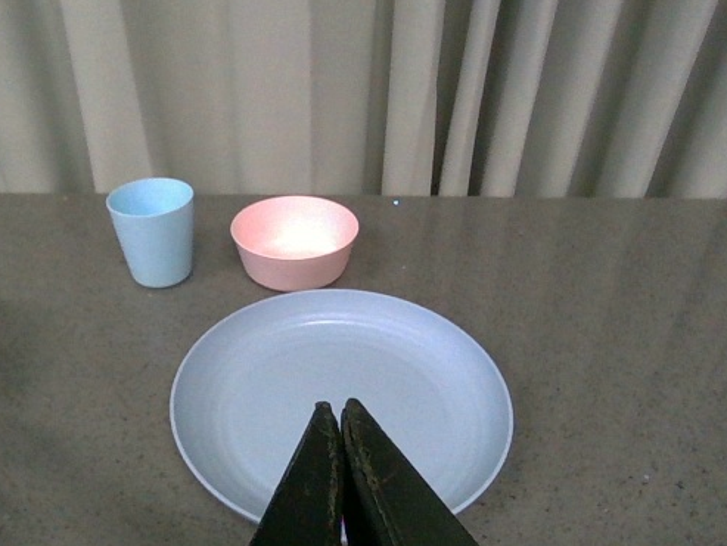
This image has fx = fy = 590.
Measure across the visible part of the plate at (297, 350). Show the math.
Actual size ~ 22.3 cm
Opposite edges: (170, 411), (507, 396)
Size in pixels = sqrt((507 - 170)**2 + (411 - 396)**2) = 337 px
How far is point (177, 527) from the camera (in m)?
0.34
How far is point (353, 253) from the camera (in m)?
0.60
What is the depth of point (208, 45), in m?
0.64
